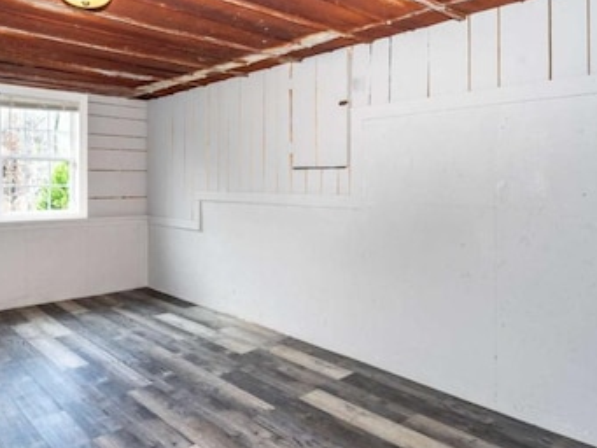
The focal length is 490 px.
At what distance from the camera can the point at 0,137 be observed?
4.57 meters

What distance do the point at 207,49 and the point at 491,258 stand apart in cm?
243

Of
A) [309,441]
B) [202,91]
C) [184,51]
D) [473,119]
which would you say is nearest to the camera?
[309,441]

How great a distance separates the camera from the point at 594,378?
2.72 metres

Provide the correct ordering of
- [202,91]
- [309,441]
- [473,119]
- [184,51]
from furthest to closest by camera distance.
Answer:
[202,91]
[184,51]
[473,119]
[309,441]

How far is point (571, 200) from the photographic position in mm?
2769

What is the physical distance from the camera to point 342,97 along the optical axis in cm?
374

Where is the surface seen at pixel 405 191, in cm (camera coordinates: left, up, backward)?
(-68, 22, -339)

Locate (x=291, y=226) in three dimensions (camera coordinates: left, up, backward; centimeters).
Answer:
(9, -2, -417)

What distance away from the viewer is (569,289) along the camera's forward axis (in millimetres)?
2788

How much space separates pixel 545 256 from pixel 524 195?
35 cm

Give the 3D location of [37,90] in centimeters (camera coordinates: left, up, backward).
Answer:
(271, 139, -473)

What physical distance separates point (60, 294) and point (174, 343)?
1994 mm

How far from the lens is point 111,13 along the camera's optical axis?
2.78 m

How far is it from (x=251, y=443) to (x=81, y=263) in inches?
141

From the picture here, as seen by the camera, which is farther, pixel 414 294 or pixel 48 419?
pixel 414 294

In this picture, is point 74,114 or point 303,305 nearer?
point 303,305

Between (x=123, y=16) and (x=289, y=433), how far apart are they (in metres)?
2.59

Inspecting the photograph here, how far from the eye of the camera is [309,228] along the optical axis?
402 centimetres

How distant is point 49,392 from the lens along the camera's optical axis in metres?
2.87

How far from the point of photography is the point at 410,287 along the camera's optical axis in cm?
339

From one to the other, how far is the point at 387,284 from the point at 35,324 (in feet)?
10.3

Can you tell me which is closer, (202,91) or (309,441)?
(309,441)
